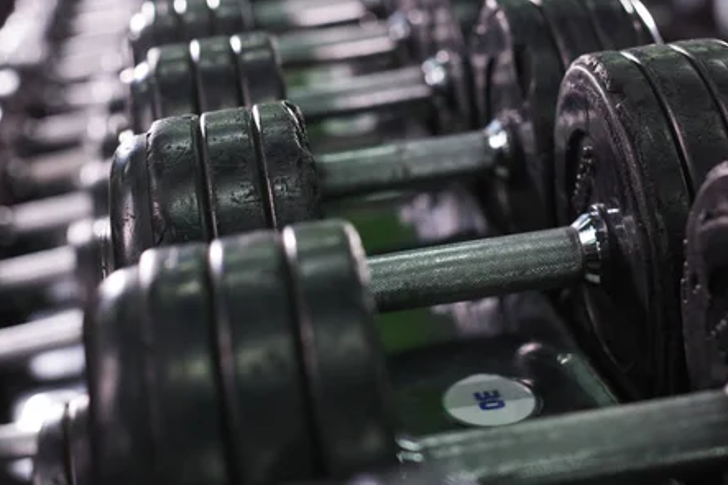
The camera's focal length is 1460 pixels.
* **distance camera to the metal weight plate at [636, 204]:** 771 mm
* **bigger in real life the round label on plate at [488, 400] or the metal weight plate at [636, 204]:** the metal weight plate
